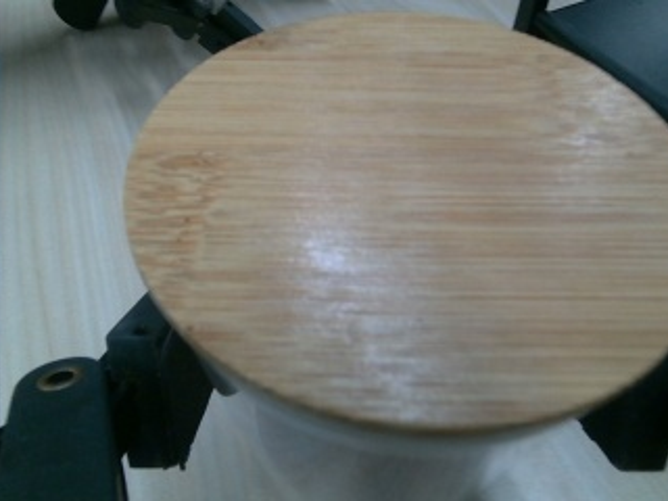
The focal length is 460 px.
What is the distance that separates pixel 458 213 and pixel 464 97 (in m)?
0.02

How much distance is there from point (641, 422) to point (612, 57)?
205 millimetres

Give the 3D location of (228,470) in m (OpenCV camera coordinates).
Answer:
(-0.028, 0.059, 0.122)

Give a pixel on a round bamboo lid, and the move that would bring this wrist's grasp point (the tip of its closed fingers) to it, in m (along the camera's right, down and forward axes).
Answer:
[416,209], offset (-0.001, -0.011, -0.066)

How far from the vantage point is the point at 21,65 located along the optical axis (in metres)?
0.24

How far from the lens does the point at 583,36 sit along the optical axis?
216mm

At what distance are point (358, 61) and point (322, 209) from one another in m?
0.03

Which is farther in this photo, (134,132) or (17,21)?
(17,21)

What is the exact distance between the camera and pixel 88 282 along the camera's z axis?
159mm

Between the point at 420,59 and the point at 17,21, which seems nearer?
the point at 420,59

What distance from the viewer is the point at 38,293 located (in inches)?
6.17

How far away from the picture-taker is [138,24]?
0.18m

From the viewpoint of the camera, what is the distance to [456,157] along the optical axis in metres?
0.05

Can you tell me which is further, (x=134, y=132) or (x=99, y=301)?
(x=134, y=132)

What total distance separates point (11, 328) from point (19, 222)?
49 millimetres

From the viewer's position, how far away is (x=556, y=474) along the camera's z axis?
11.8 centimetres

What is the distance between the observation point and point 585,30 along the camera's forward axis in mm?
222

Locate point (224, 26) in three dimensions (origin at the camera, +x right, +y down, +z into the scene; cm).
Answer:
(-4.6, -9.4, 18.9)
